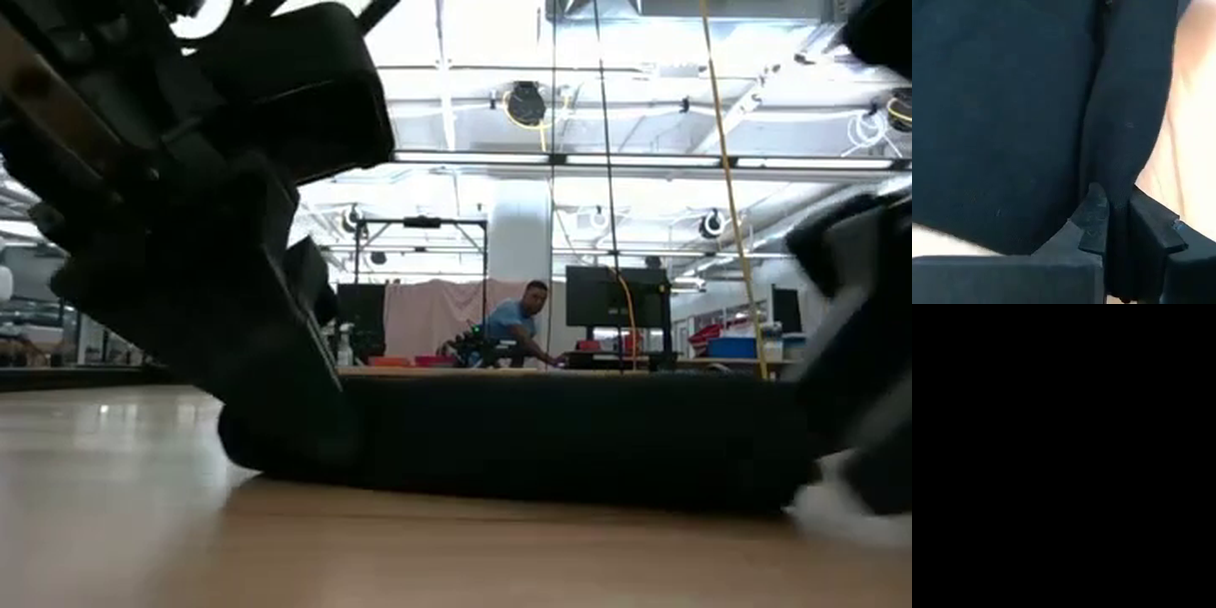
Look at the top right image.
(1) What's the distance to the flat strip at (x=968, y=111) from the camera position?
Solution: 10.9 centimeters.
(2) Up-down offset from the TCP line to the flat strip at (x=968, y=111), per the wrist camera?
Solution: Up 3.5 centimeters.
(3) what's the side-to-side gap from the fingers to the flat strip at (x=968, y=111)
Solution: Left 5.8 centimeters.
